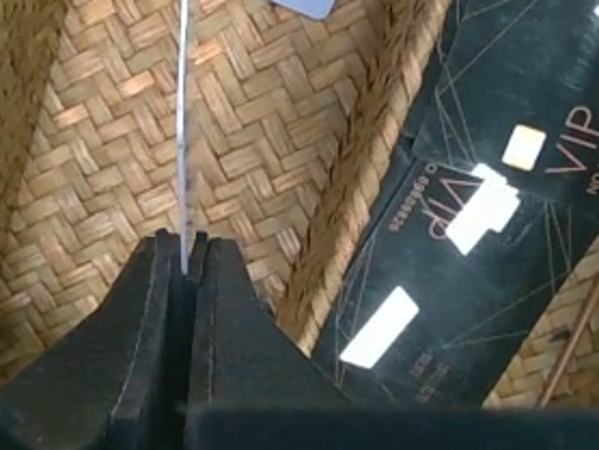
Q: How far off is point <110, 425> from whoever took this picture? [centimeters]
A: 7.2 cm from the camera.
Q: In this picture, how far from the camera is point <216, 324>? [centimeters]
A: 10.2 cm or so.
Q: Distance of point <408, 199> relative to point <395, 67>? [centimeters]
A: Just about 6.4 cm.
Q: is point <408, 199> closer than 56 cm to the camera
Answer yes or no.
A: Yes.
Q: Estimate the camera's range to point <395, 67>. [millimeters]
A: Approximately 178 mm.
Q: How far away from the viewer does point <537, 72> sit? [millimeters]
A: About 222 mm from the camera.
